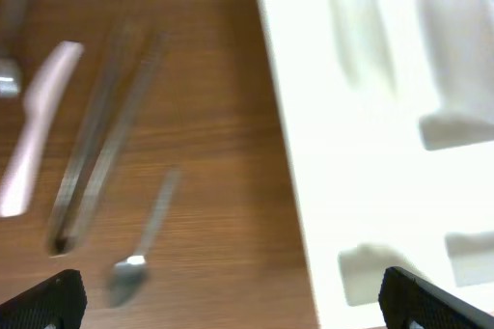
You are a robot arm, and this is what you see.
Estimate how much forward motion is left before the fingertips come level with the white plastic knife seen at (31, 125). 21.8 cm
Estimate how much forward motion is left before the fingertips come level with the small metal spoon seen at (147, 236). 15.9 cm
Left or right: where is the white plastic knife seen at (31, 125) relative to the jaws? left
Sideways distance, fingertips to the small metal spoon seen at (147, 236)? left: 7.9 cm
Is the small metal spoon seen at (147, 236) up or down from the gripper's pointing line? down
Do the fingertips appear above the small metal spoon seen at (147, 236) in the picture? no
